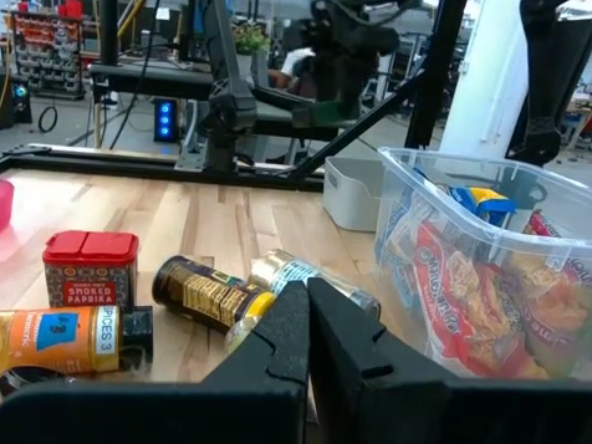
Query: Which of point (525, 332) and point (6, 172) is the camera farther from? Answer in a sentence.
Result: Point (6, 172) is further.
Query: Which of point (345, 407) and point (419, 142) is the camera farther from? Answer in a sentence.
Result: Point (419, 142) is further.
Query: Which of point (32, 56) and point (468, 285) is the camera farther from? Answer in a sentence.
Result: Point (32, 56) is further.
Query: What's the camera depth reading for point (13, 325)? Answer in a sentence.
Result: I'd estimate 257 millimeters.
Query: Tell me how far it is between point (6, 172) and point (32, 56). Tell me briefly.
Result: Somewhere around 4156 millimeters.
